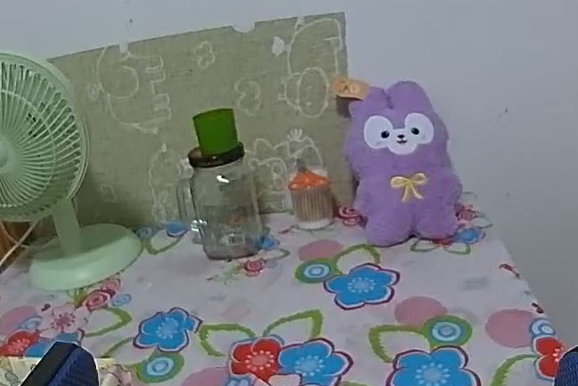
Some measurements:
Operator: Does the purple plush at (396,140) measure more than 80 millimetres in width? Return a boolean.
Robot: true
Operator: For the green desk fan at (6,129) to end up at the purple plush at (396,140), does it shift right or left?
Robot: right
